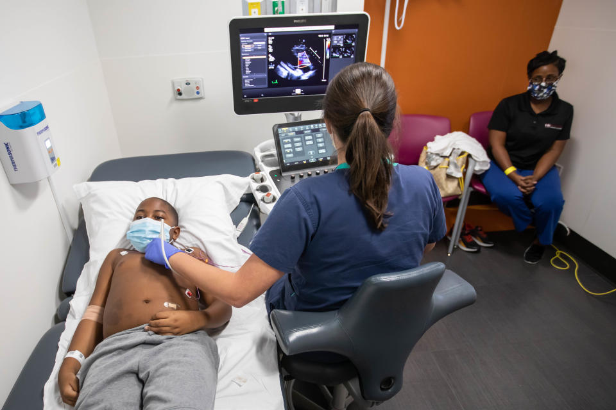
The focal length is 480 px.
Hey, which is nearer the camera, the white pillow seen at (180, 194) or the sonographer in blue scrubs seen at (335, 214)?
(A) the white pillow
(B) the sonographer in blue scrubs
B
What's the z-distance of the blue face mask on boy seen at (145, 232) from the camera?
(A) 1.45 meters
(B) 0.73 meters
A
Set the gripper width for the handbag on chair seen at (442, 175): how wide is it?
(A) 0.56 meters
(B) 0.29 meters
B
